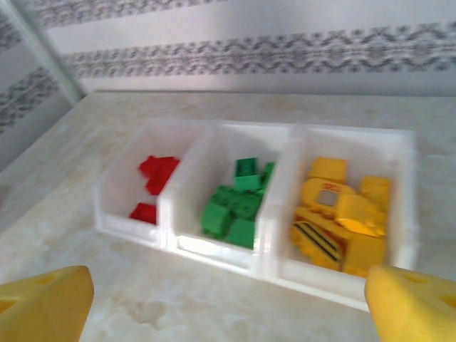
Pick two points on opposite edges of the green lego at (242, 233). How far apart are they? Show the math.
True span ≈ 3.0 cm
Edges: (239, 245), (246, 220)
Span in the image = √((246 − 239)² + (245 − 220)²) = 26 px
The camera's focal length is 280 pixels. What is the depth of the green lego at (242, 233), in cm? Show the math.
Distance = focal length × true span ÷ span in the image = 280 × 3.0 ÷ 26 = 32.3 cm
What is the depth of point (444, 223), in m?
0.299
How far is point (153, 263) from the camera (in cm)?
35.8
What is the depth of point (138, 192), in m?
0.436
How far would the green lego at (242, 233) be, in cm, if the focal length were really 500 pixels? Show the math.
Distance = focal length × true span ÷ span in the image = 500 × 3.0 ÷ 26 = 57.7 cm
